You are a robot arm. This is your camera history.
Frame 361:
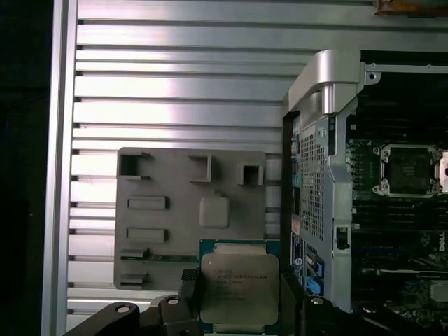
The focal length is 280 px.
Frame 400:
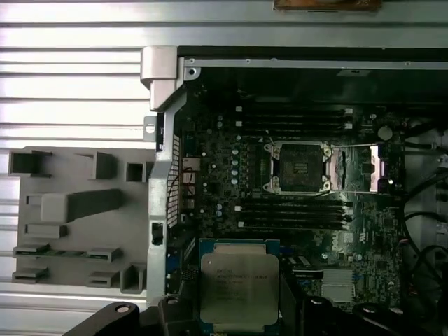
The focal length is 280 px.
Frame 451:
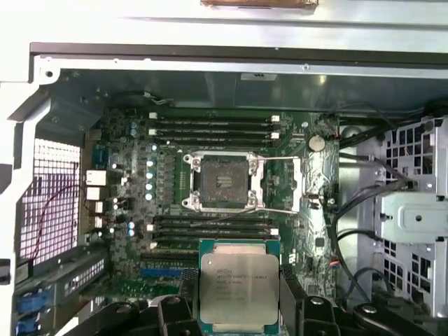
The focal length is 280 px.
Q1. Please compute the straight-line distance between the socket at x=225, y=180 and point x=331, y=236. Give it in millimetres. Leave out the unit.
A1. 150

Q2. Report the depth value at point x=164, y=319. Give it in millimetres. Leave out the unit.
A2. 93

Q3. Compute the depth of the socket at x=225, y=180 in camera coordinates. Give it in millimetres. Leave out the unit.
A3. 346

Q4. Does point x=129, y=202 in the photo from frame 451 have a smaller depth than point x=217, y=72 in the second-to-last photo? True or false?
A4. False.

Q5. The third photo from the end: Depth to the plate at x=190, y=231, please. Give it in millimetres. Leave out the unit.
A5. 406

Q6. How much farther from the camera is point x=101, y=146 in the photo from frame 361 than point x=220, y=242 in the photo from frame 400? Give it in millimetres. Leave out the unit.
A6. 259

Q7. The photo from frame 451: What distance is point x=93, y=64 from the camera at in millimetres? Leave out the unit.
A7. 201

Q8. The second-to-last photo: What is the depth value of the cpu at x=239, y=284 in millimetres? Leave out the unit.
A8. 150

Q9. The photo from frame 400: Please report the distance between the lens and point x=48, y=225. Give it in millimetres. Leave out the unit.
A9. 409

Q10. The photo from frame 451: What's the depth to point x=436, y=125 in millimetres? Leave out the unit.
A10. 270

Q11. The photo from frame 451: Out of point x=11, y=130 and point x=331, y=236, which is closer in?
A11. point x=11, y=130

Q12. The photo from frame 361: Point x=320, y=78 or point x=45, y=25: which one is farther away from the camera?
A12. point x=45, y=25

